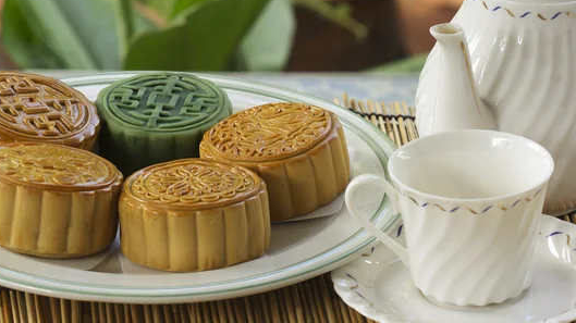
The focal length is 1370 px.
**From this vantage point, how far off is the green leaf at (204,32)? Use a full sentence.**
The green leaf at (204,32) lies at roughly 104.2 cm from the camera.

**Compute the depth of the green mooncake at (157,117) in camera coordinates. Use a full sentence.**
The distance from the camera to the green mooncake at (157,117) is 72.2 cm.

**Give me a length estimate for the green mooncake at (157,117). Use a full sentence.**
The maximum extent of the green mooncake at (157,117) is roughly 7.1 cm.

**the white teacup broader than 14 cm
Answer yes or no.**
no

